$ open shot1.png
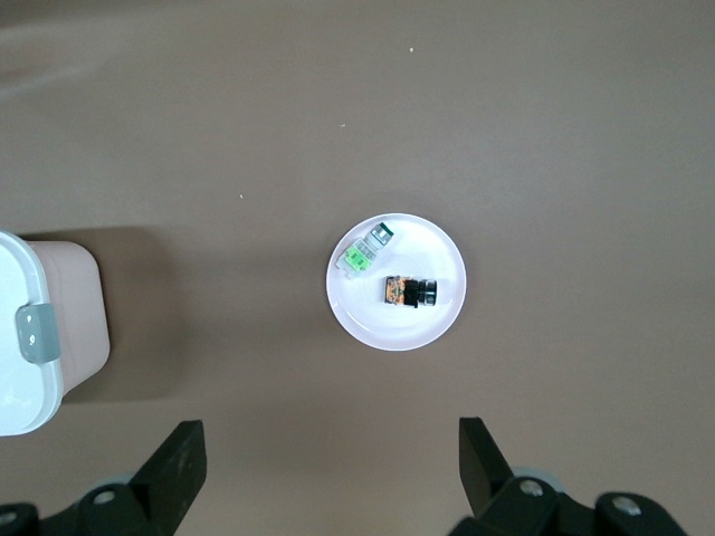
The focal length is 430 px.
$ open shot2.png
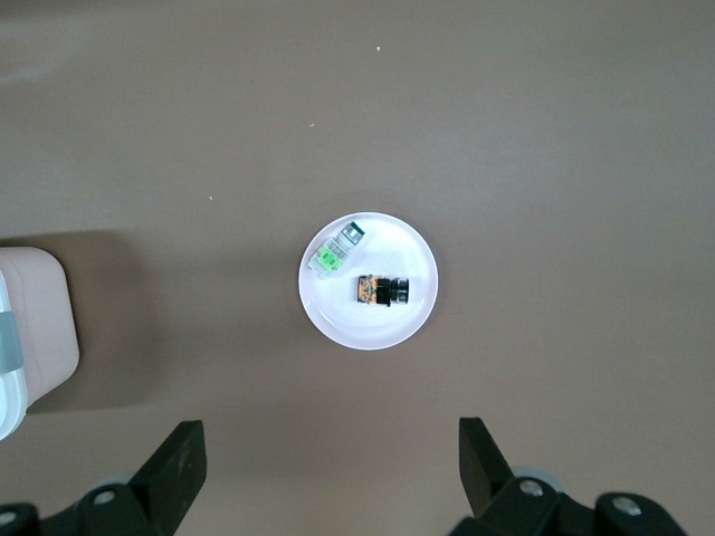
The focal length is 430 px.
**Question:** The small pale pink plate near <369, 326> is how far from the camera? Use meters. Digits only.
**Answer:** 0.597

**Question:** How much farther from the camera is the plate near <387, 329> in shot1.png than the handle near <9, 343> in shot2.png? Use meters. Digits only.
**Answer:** 0.135

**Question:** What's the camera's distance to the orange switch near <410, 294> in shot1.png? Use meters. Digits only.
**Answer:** 0.567

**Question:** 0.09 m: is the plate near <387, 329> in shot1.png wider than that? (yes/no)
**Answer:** yes

